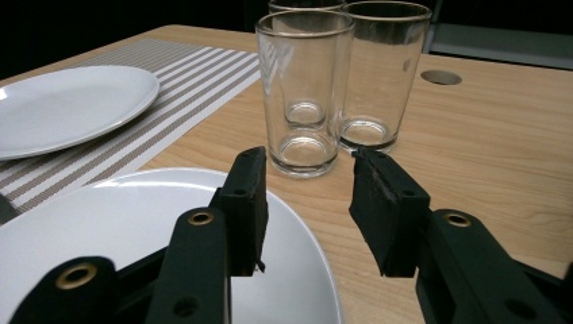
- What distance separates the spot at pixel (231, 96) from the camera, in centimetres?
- Somewhere near 34.9 centimetres.
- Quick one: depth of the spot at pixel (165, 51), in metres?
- Maybe 0.488 metres.
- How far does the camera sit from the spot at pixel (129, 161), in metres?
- 0.255 metres from the camera.
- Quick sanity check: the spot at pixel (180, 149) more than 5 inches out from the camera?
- Yes
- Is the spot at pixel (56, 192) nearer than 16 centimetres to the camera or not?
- No
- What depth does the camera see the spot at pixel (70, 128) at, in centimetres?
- Depth: 29.1 centimetres.
